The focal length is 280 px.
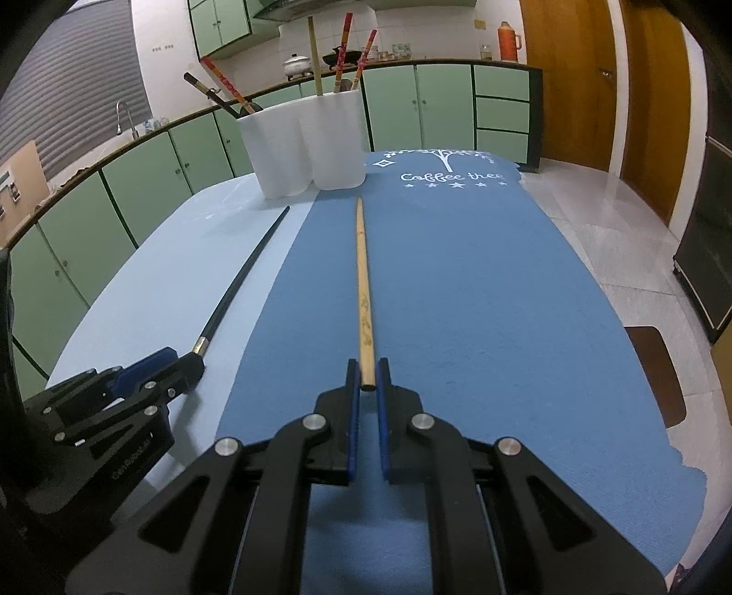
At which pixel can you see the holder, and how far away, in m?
(304,142), 0.295 m

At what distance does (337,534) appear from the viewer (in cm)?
8.4

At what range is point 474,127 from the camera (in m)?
1.50

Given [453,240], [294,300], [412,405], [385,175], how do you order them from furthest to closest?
[385,175]
[453,240]
[294,300]
[412,405]

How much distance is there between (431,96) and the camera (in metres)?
1.44

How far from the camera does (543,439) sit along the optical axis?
0.323ft

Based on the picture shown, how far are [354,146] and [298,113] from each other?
78 millimetres

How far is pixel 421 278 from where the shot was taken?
0.621 feet

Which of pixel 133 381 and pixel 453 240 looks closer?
pixel 133 381

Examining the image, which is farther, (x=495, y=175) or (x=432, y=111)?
(x=432, y=111)

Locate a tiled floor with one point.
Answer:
(632, 220)

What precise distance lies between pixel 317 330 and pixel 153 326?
16.4 cm

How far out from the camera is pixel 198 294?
21.9 centimetres

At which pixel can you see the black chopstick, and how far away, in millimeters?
(239, 279), 218 millimeters

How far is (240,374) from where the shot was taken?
5.97 inches

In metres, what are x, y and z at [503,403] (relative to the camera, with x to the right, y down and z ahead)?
(0.065, 0.050, 0.117)

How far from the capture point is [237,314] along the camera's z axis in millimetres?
191

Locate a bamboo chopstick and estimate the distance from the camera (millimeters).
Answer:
(364, 293), 174 millimeters

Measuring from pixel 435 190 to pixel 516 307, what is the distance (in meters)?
0.18

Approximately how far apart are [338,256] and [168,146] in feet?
5.49

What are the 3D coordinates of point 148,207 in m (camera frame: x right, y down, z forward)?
(-1.207, -0.507, 1.130)
